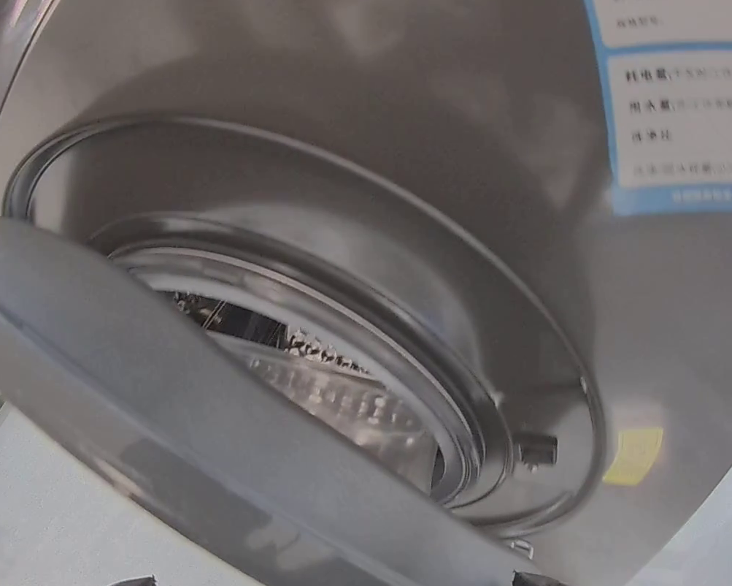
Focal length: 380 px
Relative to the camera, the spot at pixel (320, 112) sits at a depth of 0.09 m.
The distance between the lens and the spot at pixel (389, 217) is 0.11 m.
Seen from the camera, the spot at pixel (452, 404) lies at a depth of 0.17 m.
